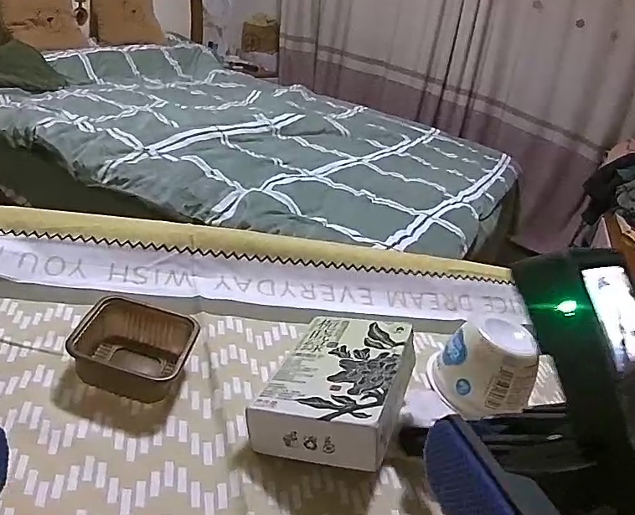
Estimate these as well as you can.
| distance camera to the spot at <338, 82> | 11.1 ft |
| depth to the spot at <373, 142> | 6.1 ft |
| the spot at <414, 234> depth estimate | 3.6 ft |
| the spot at <245, 253> range from camera | 1.5 ft |
| the spot at <34, 409> z-depth | 0.8 ft |
| camera-to-spot at <11, 6> distance | 5.8 ft |
| the spot at <338, 82> to the spot at <265, 109> dist | 5.5 ft |
